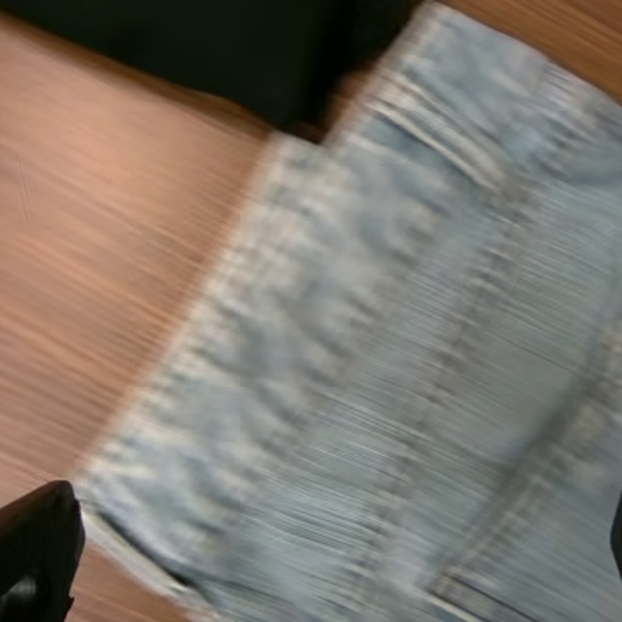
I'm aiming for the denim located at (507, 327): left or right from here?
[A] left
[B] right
B

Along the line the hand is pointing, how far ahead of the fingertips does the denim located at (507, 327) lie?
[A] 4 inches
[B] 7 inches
A

